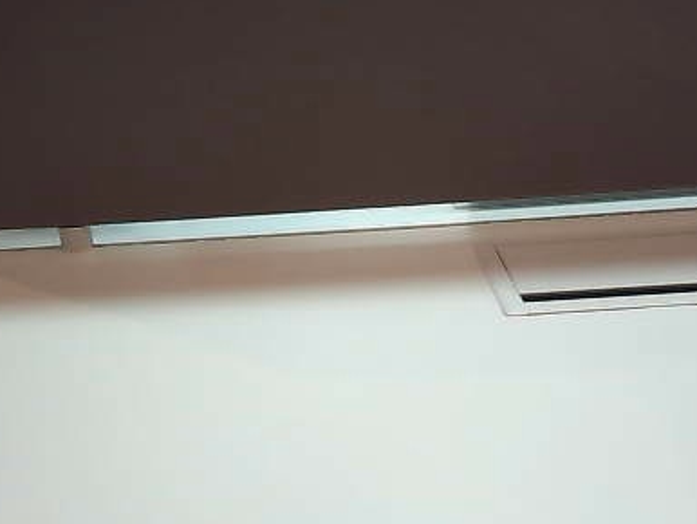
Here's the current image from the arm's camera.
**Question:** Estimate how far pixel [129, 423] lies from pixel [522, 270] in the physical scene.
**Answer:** Roughly 0.290m in a straight line.

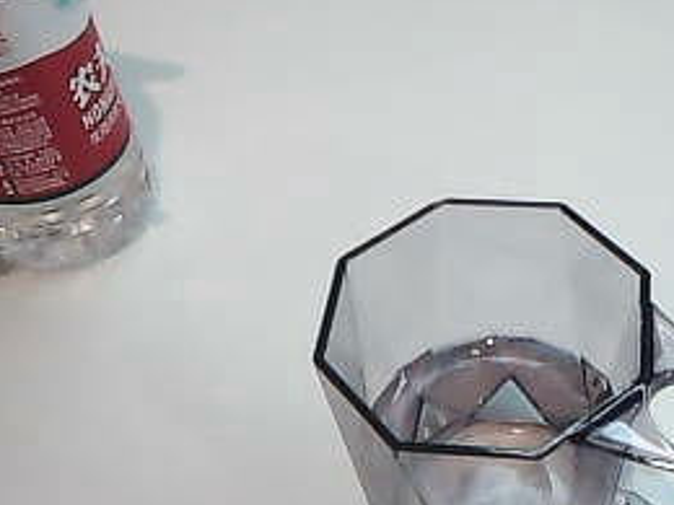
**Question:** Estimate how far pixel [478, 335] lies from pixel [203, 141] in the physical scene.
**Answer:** Roughly 0.196m in a straight line.

